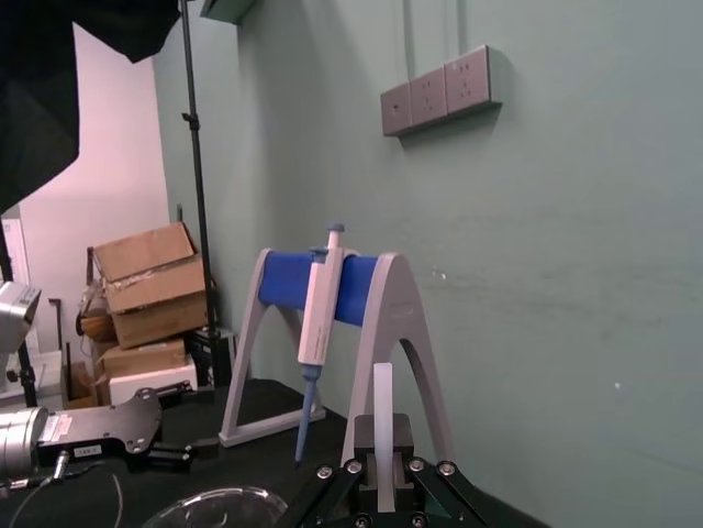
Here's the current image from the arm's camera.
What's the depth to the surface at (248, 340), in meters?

Roughly 0.614 m

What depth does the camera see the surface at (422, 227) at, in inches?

Roughly 34.6 in

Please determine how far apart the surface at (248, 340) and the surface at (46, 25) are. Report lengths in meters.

Roughly 1.065 m

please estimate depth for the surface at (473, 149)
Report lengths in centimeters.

Roughly 75.8 cm

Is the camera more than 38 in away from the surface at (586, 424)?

Nope

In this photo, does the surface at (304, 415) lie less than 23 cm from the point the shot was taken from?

Nope

